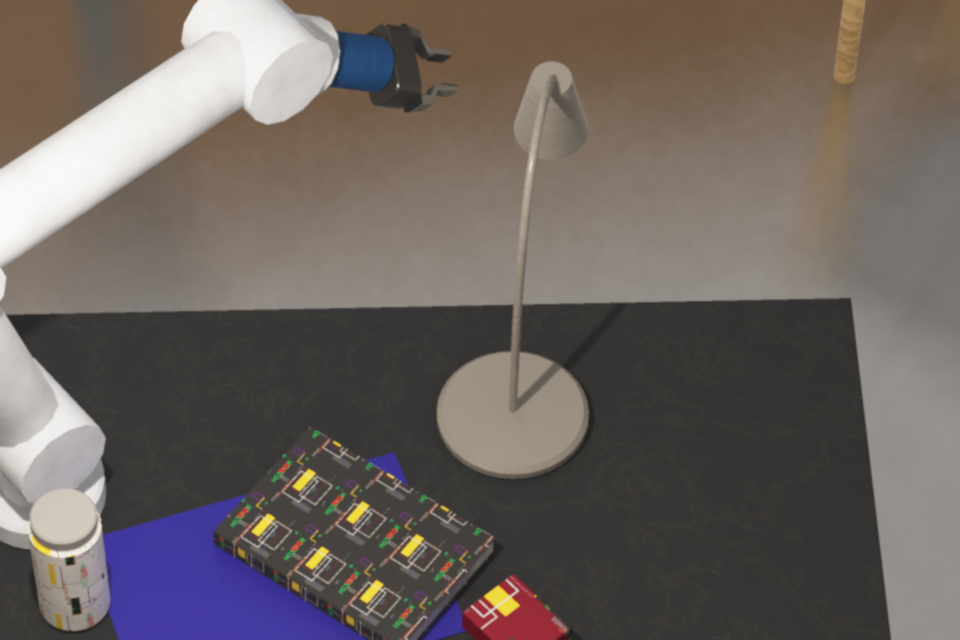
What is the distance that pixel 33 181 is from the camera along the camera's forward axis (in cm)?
339.7

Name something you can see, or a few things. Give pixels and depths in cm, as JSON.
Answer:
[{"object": "jar", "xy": [69, 559], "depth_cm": 354.0}]

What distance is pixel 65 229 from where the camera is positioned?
15.765ft

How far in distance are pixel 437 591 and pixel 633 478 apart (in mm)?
248

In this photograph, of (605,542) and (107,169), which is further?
(605,542)

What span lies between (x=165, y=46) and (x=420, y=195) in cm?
42.3

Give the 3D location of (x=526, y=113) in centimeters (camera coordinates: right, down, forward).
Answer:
(4.6, -20.2, 369.4)

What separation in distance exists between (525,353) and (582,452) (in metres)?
0.125

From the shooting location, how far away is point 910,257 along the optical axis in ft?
15.726

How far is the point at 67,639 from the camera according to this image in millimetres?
3641

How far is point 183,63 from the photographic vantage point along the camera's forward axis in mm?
3515

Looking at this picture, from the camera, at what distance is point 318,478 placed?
3.729 metres

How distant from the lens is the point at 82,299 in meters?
4.737

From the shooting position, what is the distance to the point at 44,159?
11.203 feet

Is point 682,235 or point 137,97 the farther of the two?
point 682,235

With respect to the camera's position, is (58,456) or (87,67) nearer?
(58,456)

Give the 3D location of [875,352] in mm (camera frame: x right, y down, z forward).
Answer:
(493, 41, 4701)

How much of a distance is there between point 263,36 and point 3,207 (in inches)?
12.67
